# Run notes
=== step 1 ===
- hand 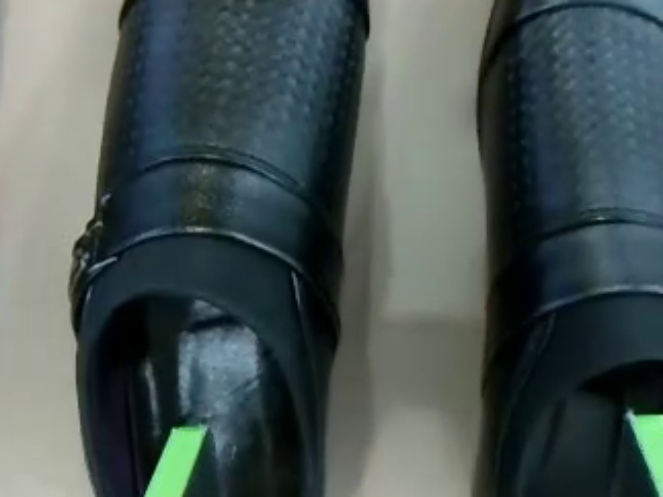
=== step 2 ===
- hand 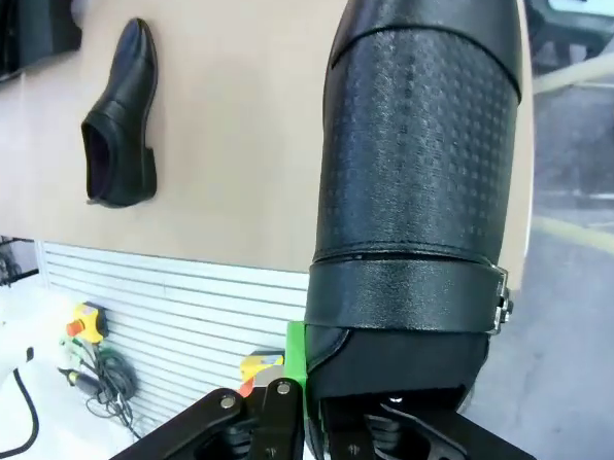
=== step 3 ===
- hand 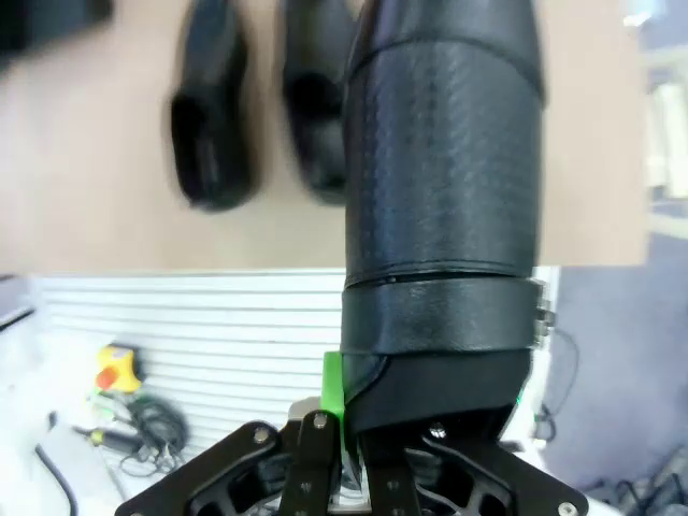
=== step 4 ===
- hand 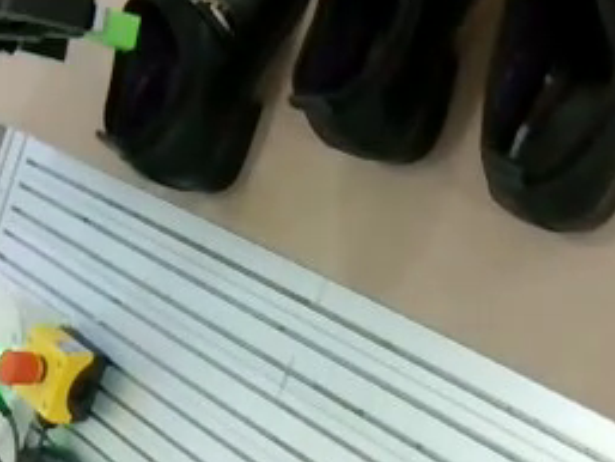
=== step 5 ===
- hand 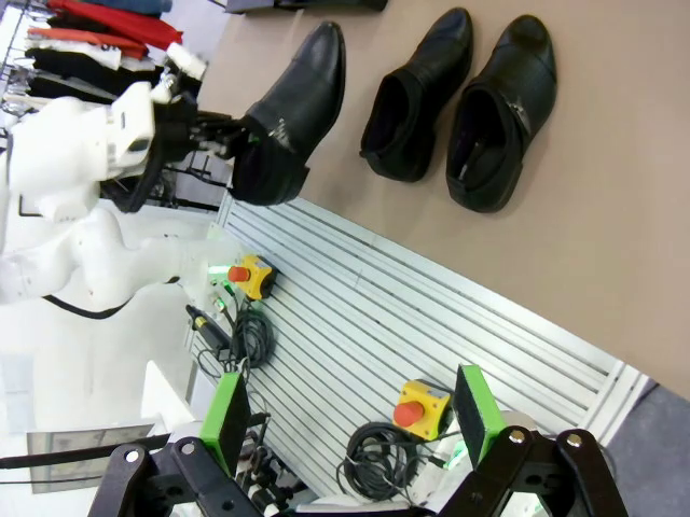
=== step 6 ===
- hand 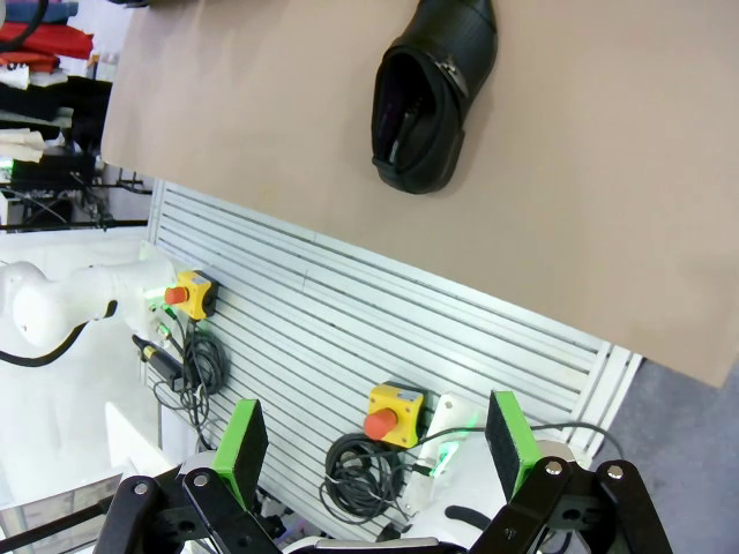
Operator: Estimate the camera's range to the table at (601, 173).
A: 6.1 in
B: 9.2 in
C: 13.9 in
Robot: C
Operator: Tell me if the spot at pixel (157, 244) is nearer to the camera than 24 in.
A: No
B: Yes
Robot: A
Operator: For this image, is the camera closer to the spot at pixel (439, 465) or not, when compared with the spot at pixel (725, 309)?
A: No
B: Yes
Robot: A
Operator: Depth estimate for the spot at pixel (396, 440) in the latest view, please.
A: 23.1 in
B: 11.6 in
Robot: A
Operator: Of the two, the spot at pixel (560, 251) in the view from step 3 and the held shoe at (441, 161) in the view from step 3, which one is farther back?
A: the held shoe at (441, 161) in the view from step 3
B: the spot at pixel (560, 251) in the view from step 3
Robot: B
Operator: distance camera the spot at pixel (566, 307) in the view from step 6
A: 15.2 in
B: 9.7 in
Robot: A
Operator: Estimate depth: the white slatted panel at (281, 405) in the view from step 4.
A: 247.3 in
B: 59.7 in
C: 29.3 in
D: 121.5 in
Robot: C
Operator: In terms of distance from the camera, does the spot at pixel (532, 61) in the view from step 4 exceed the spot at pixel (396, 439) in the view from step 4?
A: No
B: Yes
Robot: A
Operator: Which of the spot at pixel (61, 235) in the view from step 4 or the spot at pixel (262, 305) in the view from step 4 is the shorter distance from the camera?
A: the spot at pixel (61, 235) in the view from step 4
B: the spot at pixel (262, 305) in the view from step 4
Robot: B
